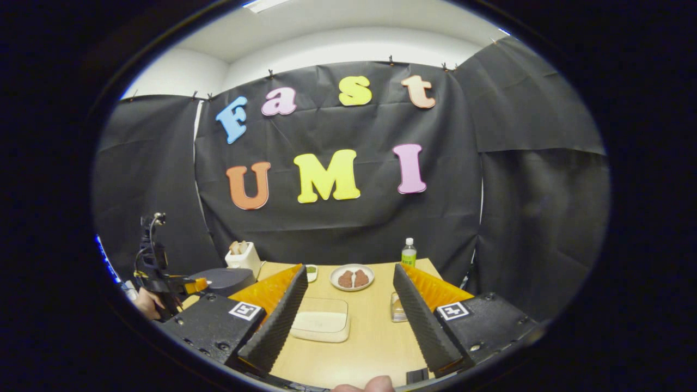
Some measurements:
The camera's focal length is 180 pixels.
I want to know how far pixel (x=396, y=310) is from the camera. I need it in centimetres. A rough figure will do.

Roughly 44 cm from the viewpoint.

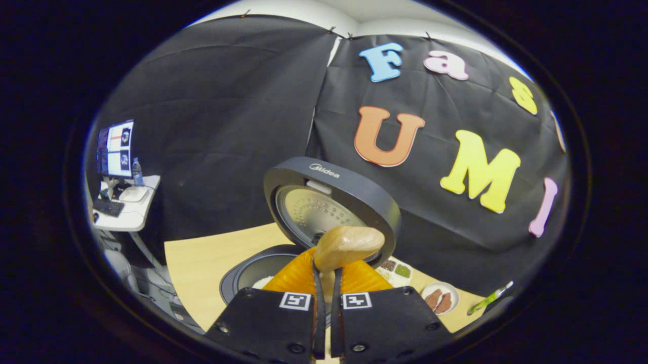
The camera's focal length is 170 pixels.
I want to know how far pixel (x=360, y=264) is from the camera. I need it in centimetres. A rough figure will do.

Roughly 11 cm from the viewpoint.

